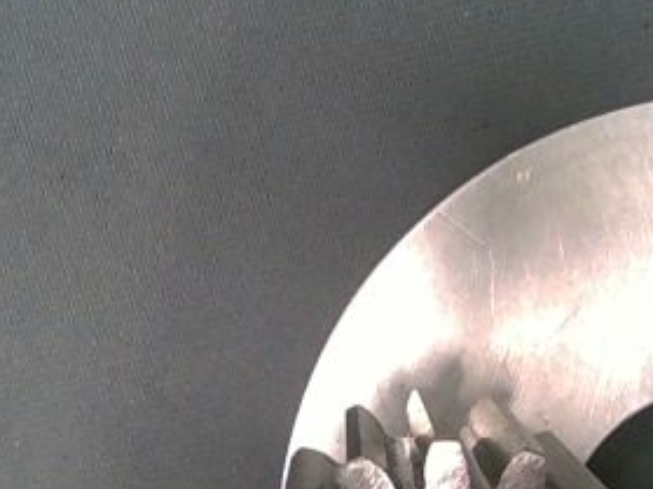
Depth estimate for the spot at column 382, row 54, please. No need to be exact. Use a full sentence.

The spot at column 382, row 54 is at a depth of 14 centimetres.

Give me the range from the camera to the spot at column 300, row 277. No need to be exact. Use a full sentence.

Looking through the camera, the spot at column 300, row 277 is about 14 centimetres away.

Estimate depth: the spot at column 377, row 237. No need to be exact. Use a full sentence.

The distance from the camera to the spot at column 377, row 237 is 14 centimetres.

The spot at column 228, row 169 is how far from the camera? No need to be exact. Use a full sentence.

The estimated depth of the spot at column 228, row 169 from the camera is 14 centimetres.

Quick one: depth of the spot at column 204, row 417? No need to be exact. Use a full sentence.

Relative to the camera, the spot at column 204, row 417 sits at a depth of 14 centimetres.

